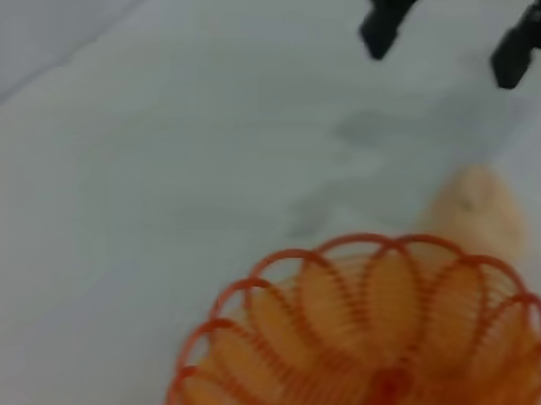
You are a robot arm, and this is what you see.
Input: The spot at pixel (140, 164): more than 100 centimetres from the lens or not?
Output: No
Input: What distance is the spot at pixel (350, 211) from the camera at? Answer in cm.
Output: The depth is 52.0 centimetres.
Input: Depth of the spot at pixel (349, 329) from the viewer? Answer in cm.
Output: The spot at pixel (349, 329) sits about 39.8 centimetres away.
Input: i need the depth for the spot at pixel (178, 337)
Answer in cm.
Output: About 42.4 centimetres.
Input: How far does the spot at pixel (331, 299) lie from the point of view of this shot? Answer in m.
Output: Its depth is about 0.400 metres.
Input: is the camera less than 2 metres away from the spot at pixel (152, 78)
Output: Yes
